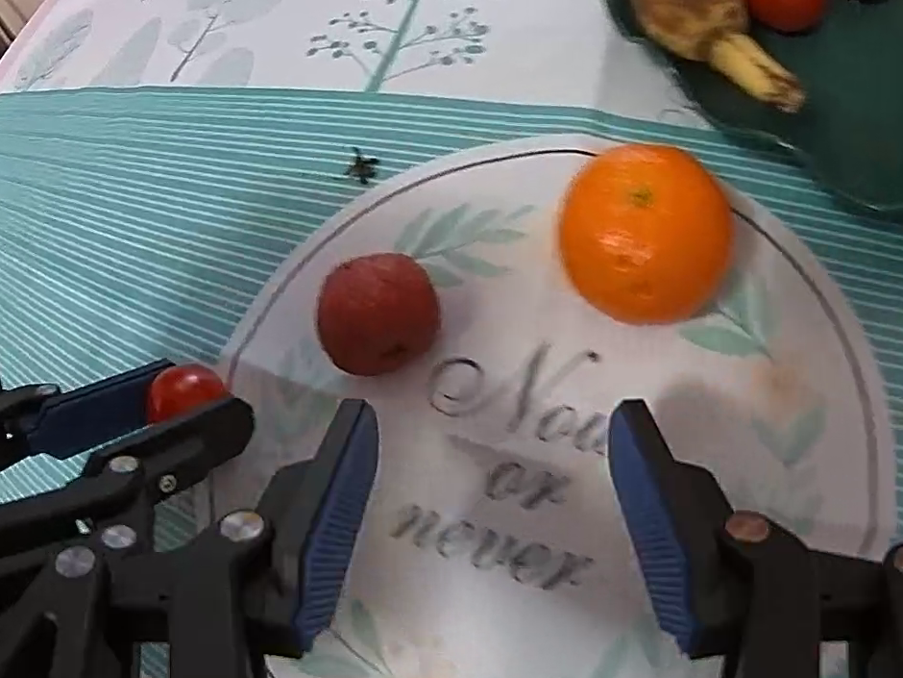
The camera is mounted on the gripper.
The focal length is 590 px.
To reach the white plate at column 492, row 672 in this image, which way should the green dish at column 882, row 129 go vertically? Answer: down
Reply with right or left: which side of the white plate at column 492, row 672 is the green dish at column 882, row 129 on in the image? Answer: right
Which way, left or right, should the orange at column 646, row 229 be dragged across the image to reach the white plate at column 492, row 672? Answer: left
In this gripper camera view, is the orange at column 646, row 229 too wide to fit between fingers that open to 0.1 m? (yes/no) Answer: no
